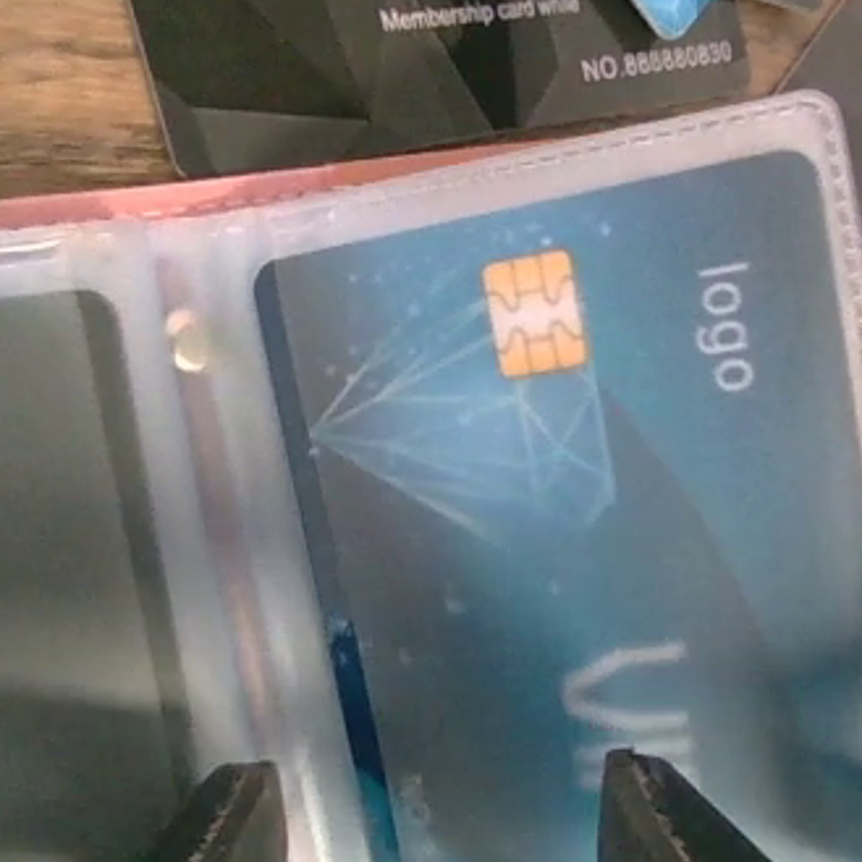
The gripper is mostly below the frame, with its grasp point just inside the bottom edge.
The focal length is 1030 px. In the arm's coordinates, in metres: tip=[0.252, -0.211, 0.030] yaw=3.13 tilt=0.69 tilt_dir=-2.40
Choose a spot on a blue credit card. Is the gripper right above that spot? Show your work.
Blue credit card: at (588, 483)
Going straight down, the gripper lands at: (422, 808)
Offset right in the picture ≈ 0.012 m
Offset up in the picture ≈ 0.031 m
Picture right, in the arm's axes = (cos(yaw), sin(yaw)) = (cos(3.13), sin(3.13)) = (-1.000, 0.012)
Picture up, in the arm's axes = (-sin(yaw), cos(yaw)) = (-0.012, -1.000)
Move = offset right × picture right + offset up × picture up = 0.012 × (-1.000, 0.012) + 0.031 × (-0.012, -1.000) = (-0.012, -0.031) m
Target = tip + move = (0.252, -0.211) + (-0.012, -0.031) = (0.240, -0.242) m
Distance to move = √((-0.012)² + (-0.031)²) = 0.033 m
Lined up (within 0.02 m)? 0.033 ≥ 0.02, so no
